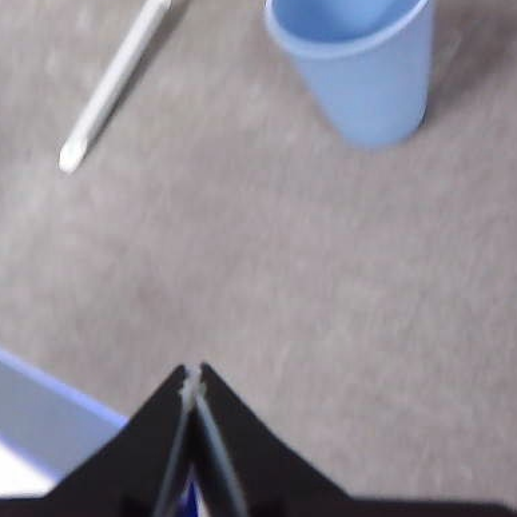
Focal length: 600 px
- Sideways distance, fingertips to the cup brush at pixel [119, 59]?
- Around 5.9 centimeters left.
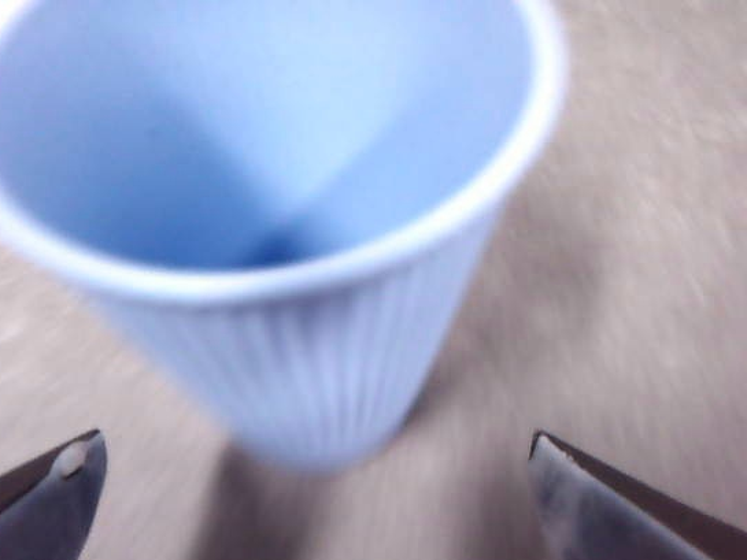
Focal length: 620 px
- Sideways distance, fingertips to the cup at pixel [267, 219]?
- Around 1.2 centimeters left.
